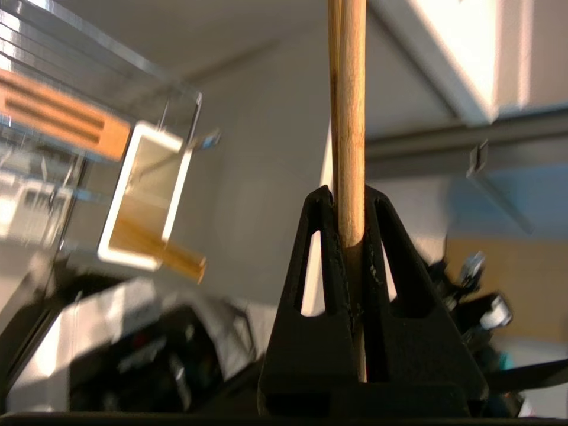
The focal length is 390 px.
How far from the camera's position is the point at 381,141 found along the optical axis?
803 mm

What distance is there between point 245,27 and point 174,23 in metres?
0.099

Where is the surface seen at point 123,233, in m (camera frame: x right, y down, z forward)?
(-0.197, 0.026, 0.485)

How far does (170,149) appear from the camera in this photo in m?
0.521

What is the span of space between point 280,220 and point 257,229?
0.120 ft

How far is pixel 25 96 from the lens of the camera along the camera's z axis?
419 mm

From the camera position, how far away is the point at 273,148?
470 millimetres

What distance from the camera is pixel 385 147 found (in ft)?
2.637

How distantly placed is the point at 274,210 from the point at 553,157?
45.5 centimetres

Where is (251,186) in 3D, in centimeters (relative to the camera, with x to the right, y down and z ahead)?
(-4.0, -3.3, 48.1)

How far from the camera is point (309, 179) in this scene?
406mm

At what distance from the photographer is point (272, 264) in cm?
41.3

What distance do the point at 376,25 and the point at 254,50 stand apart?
0.181m

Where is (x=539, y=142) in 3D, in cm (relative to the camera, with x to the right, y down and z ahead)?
(40.3, -11.2, 57.8)

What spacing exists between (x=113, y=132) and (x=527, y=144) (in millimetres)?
605

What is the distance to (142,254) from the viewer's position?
47.8cm

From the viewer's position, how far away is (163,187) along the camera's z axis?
0.525m

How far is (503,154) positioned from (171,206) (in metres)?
0.532
